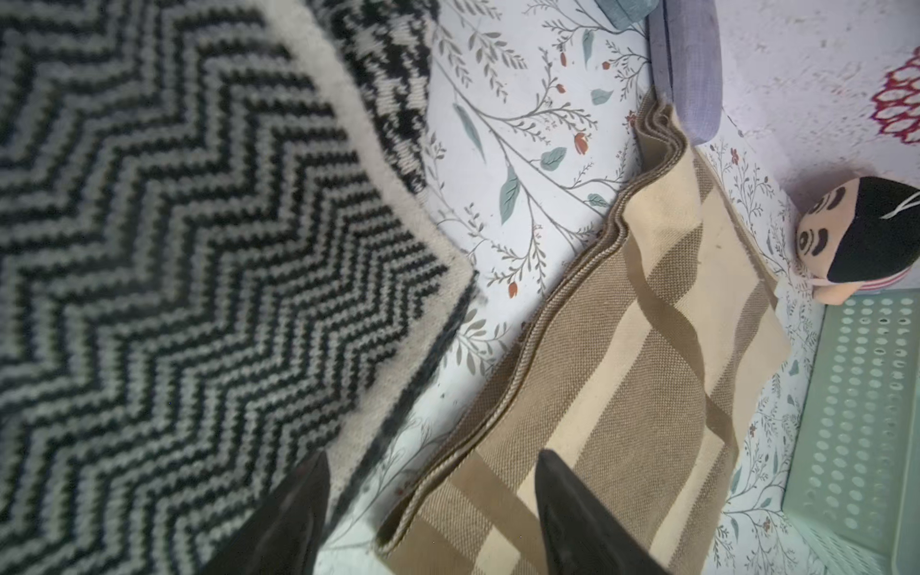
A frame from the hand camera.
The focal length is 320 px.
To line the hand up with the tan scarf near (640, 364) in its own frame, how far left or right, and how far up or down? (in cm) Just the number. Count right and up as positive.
16.2, -8.3
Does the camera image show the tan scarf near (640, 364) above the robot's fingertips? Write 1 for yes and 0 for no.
1
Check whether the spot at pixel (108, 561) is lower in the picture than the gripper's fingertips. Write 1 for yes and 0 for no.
1
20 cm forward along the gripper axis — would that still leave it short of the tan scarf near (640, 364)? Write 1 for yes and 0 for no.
0
